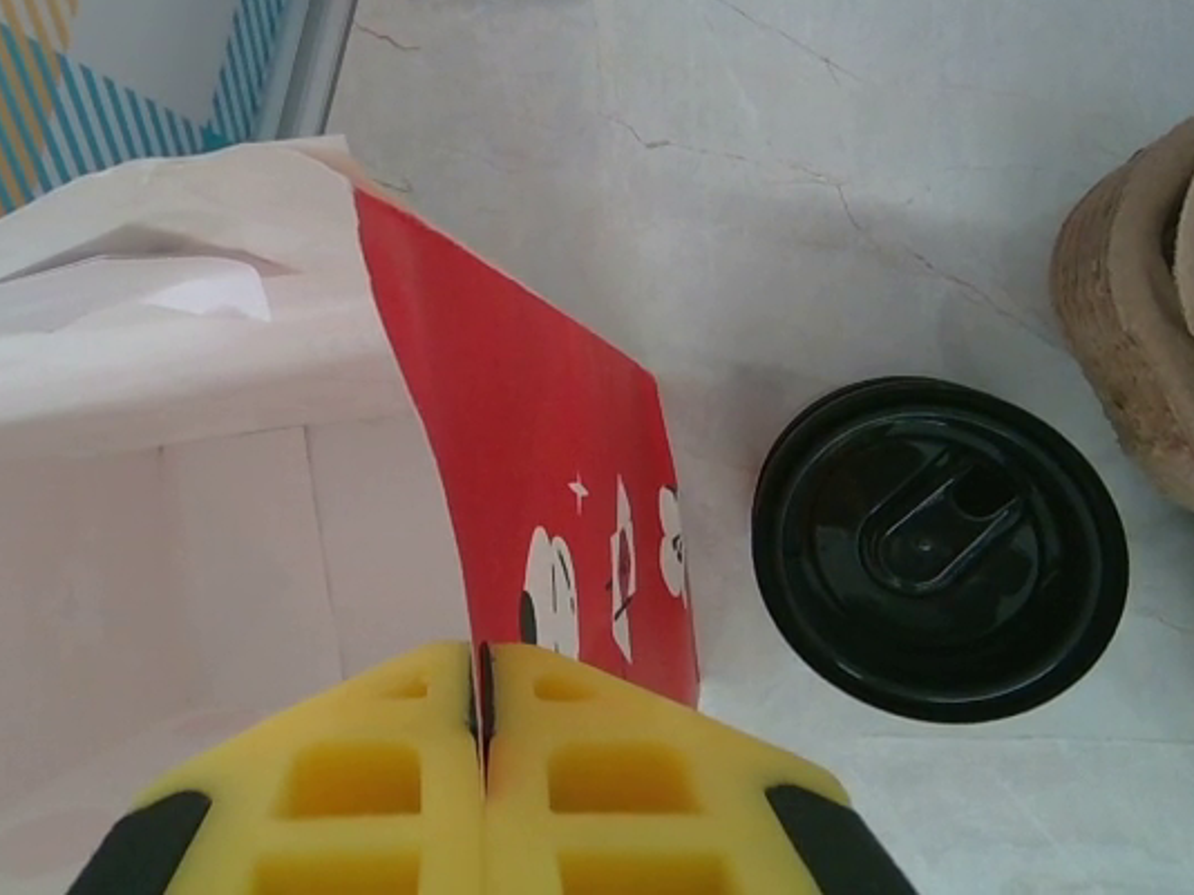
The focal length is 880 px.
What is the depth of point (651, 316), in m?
0.316
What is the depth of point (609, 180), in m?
0.323
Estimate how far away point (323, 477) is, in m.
0.332
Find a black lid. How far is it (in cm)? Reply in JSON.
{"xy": [940, 542], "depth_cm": 24.9}
